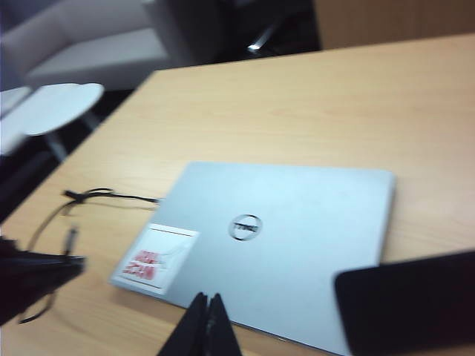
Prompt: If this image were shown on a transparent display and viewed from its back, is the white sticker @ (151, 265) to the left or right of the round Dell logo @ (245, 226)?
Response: Right.

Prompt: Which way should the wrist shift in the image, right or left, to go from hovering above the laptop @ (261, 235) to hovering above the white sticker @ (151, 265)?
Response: Left.

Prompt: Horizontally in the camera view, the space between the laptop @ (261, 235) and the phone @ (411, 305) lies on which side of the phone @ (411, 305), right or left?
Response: Left.

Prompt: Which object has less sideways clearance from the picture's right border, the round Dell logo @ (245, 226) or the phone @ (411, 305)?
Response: The phone.

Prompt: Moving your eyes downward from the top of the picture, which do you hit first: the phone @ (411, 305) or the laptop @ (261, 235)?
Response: The laptop.

